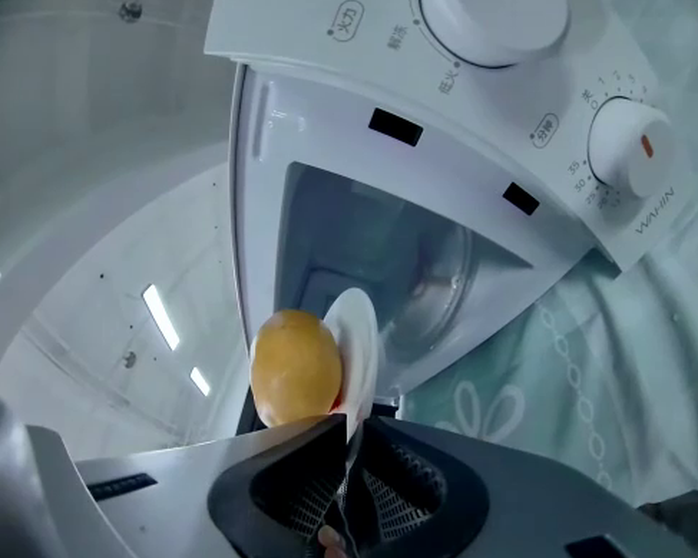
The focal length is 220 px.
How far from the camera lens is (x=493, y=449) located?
2.05 inches

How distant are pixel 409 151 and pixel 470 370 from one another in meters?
0.188

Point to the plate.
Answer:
(359, 346)

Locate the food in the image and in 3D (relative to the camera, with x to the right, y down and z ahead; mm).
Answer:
(293, 367), at (-34, 53, 121)

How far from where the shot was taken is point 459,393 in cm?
17.6

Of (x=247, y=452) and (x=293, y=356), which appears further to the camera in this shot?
(x=293, y=356)

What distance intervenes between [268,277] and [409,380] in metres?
0.198

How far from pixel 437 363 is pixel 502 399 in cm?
7.5

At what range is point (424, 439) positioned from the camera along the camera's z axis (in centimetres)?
6.6

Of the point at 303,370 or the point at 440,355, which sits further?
the point at 440,355

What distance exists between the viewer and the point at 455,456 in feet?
0.171

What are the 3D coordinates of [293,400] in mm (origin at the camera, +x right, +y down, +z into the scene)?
(-35, 73, 118)

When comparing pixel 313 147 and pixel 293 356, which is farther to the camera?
pixel 293 356

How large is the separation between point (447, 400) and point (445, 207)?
192 mm

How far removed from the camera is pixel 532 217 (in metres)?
0.082

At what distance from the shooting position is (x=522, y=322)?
0.138m

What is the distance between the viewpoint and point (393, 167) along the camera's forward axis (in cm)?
8.3

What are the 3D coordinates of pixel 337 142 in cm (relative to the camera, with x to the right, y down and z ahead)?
(-0.5, -5.4, 8.1)

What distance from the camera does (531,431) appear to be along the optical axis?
9.6 cm
